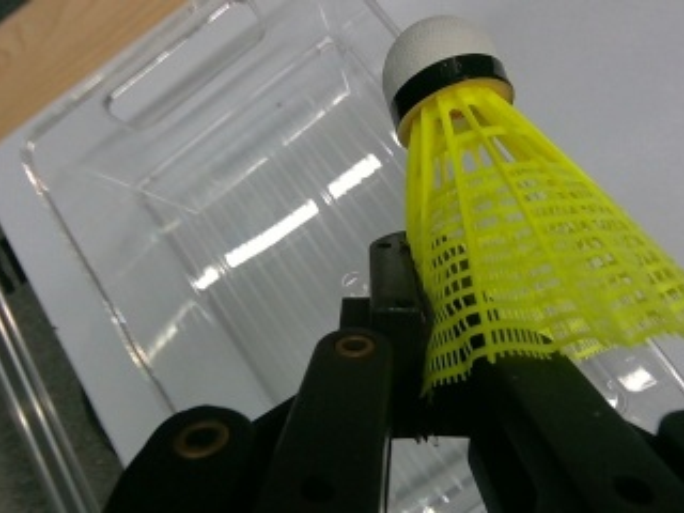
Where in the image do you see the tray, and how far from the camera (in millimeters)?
[236,214], 264 millimeters

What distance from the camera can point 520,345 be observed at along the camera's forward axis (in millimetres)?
73

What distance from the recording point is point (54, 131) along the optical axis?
291 millimetres

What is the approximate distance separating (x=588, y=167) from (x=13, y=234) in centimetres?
33.3

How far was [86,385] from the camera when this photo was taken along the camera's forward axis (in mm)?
272

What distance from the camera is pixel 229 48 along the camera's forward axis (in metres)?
0.27

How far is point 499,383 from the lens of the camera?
0.07 m

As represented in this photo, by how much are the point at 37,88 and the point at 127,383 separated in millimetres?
212

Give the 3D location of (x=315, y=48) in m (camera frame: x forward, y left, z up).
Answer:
(0.264, 0.015, 0.119)

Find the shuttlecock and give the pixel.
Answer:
(511, 246)

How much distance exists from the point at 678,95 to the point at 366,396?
0.25 m

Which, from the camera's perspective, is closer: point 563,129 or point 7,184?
point 563,129

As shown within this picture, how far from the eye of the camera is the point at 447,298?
0.08 meters

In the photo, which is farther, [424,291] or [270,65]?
[270,65]

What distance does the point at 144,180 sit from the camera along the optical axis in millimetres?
276

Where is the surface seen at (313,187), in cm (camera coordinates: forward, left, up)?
(25.6, 1.5, 3.8)

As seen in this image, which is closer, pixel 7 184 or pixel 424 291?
pixel 424 291

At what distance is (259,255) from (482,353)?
0.651ft

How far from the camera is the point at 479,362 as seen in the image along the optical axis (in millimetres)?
74
